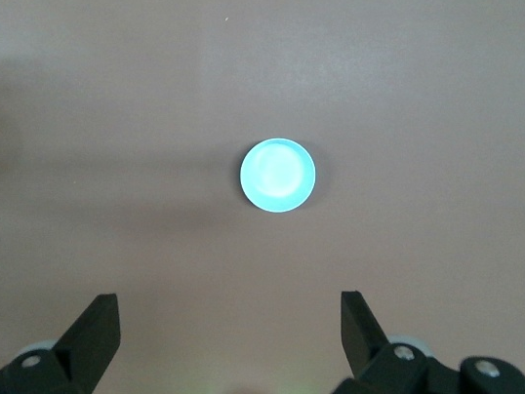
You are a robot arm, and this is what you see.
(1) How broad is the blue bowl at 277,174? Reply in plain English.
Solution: Somewhere near 0.120 m.
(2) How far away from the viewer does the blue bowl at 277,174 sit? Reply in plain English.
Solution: Close to 0.631 m.
